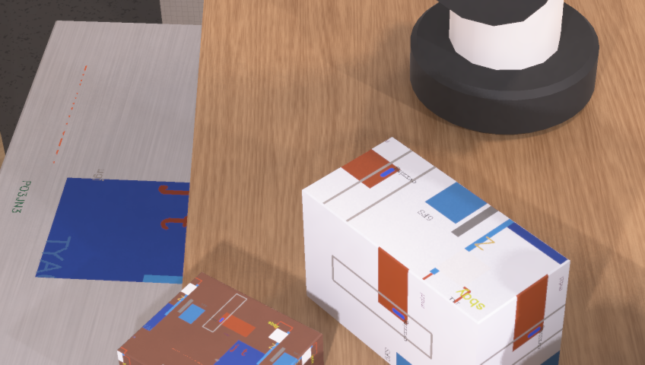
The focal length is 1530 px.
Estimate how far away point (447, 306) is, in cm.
74.9
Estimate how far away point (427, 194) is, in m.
0.804
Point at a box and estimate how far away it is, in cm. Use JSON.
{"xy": [429, 266], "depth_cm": 76.4}
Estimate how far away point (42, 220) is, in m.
0.918
